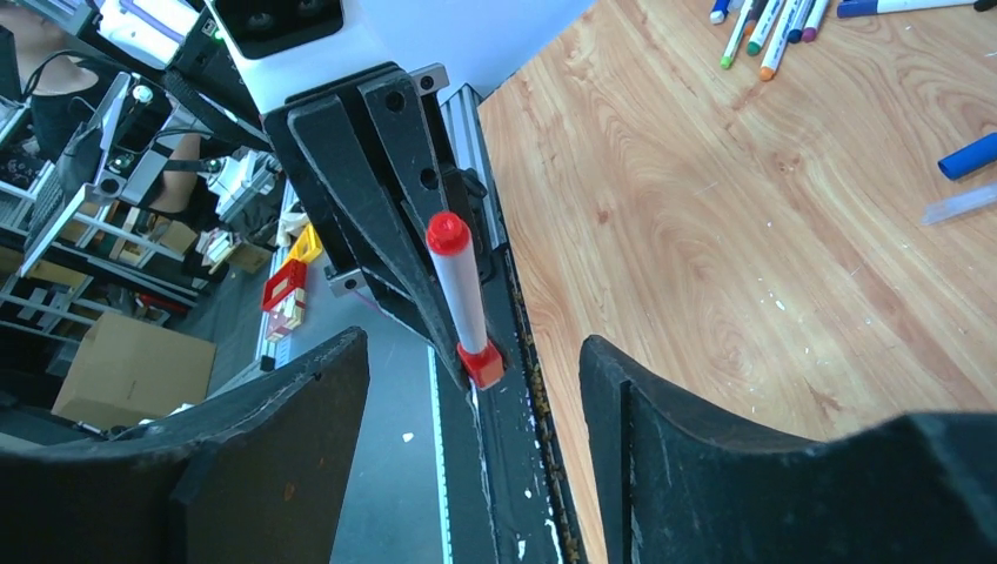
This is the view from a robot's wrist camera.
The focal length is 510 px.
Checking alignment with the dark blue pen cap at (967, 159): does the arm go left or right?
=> Right
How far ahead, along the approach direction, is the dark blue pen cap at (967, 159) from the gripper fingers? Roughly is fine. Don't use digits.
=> One hundred eighty-one millimetres
